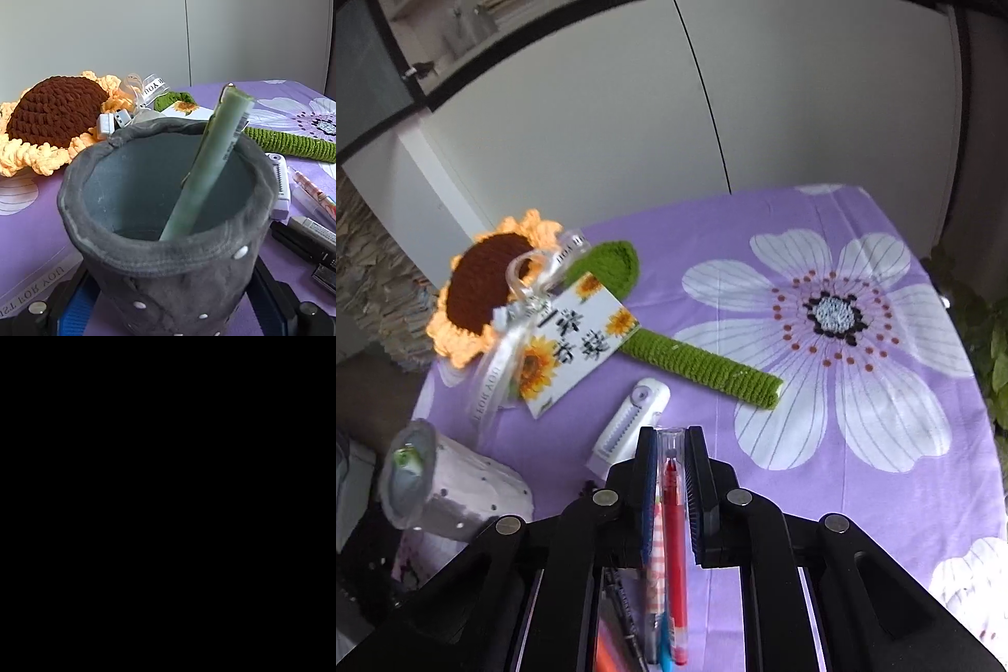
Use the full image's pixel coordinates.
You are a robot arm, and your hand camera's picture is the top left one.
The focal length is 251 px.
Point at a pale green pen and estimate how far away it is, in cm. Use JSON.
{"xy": [207, 168], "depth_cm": 8.6}
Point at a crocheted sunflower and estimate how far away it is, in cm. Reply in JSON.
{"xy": [52, 119], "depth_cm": 22.4}
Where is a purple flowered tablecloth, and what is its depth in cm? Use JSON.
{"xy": [4, 254], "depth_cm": 17.2}
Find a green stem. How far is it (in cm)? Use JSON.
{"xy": [293, 140], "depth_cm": 23.6}
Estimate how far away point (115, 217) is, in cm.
10.4
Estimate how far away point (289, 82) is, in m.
0.451
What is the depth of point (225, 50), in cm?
58.9
